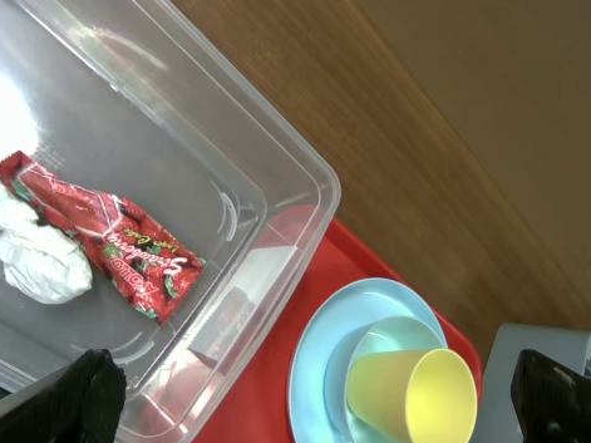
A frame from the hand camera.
The plate at [374, 299] sits 29.7 centimeters from the gripper's fingertips.
Relative to the jaws, the side-to-side position of the white tissue is 14.9 centimeters left.
Seen from the wrist camera, the yellow cup is offset from the fingertips by 6.9 centimeters right.
In the photo, the red wrapper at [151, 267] is found to the left of the gripper.
The lateral offset of the small pale blue bowl at [399, 333] from the gripper fingertips is 7.1 centimeters right.
The fingertips would draw level with the white tissue after a forward move of 12.0 centimeters.
